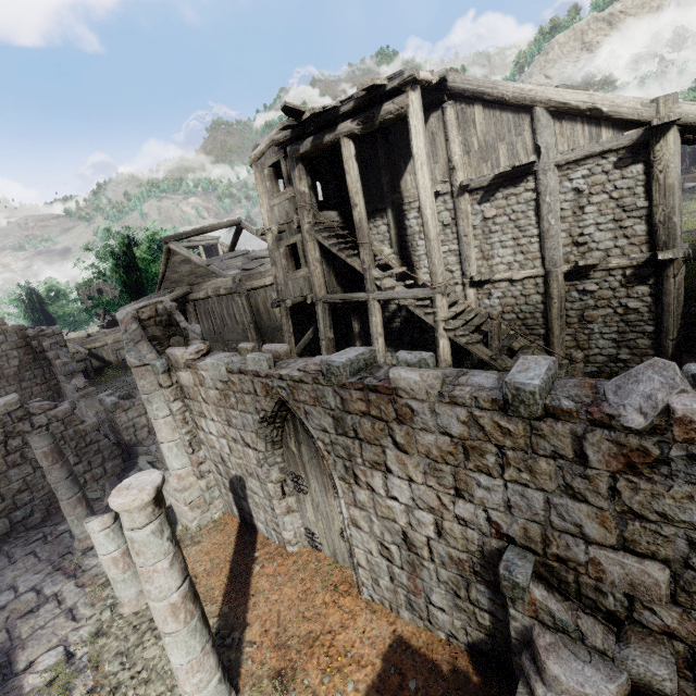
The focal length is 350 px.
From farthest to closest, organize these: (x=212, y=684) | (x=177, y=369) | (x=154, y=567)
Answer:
(x=177, y=369) > (x=212, y=684) > (x=154, y=567)

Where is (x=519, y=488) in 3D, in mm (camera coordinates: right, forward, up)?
(1834, 3727, -1508)

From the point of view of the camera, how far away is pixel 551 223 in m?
9.65

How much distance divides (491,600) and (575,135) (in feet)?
34.8

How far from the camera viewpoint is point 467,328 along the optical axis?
1009 cm

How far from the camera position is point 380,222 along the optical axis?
13.0 meters

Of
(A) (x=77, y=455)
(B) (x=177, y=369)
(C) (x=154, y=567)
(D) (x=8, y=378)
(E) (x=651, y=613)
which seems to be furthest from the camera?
(D) (x=8, y=378)

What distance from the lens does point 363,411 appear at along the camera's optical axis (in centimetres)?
483

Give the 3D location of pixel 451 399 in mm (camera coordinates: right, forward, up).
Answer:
(1171, 3924, -582)

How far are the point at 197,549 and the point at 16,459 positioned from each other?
6.94 meters

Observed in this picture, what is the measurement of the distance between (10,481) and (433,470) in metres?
12.9

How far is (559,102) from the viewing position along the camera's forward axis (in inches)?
348

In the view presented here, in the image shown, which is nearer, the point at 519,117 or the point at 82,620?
the point at 82,620

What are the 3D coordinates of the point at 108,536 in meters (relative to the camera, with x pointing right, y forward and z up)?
(-4.68, 6.79, -3.68)

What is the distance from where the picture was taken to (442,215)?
11547 mm

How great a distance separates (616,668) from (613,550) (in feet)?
3.46

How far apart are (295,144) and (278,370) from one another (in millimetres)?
9042

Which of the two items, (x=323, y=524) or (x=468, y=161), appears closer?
(x=323, y=524)

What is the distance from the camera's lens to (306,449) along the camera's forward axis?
645cm

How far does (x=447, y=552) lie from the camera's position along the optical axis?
4621 millimetres

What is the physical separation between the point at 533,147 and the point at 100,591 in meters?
15.4

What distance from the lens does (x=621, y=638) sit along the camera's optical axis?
10.8 ft

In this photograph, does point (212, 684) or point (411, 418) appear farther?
point (212, 684)
